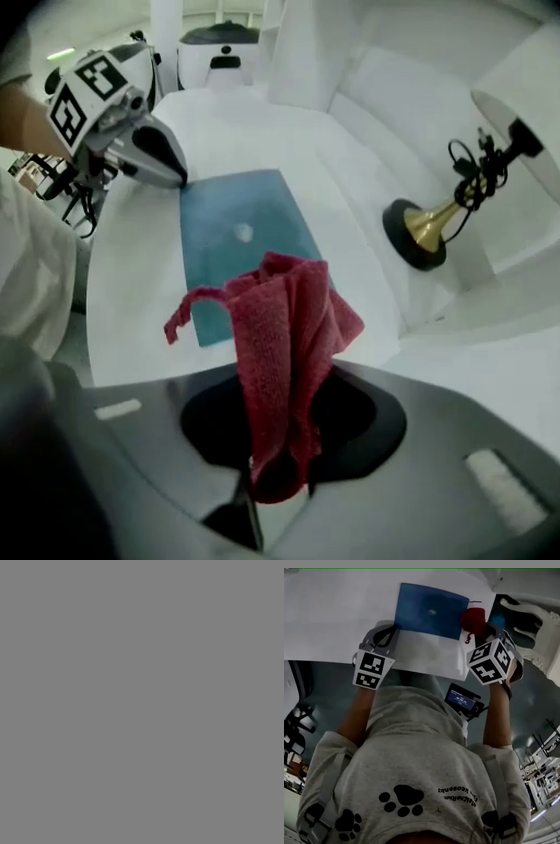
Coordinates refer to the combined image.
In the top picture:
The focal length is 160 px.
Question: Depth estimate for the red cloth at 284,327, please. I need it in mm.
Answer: 73 mm

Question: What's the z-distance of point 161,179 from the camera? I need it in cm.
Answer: 16.2 cm

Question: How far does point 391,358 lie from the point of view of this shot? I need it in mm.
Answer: 167 mm

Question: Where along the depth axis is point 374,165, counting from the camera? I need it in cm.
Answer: 29.2 cm

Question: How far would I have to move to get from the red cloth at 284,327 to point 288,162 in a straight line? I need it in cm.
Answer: 29.6 cm

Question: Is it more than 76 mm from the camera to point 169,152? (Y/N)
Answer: Y

